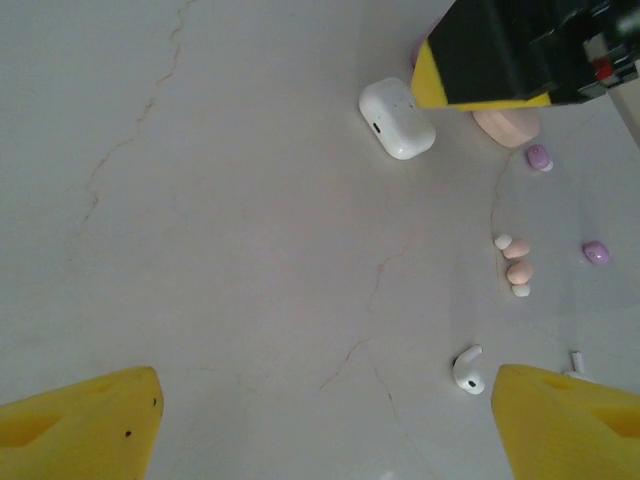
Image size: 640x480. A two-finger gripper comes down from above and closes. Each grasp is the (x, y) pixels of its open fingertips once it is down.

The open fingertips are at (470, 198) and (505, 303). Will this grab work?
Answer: No

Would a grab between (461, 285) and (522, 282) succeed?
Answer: No

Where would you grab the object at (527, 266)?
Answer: [[495, 268], [532, 263]]

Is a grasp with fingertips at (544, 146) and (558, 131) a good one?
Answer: No

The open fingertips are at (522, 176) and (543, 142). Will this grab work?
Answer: Yes

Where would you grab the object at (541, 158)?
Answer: [[519, 172], [550, 150]]

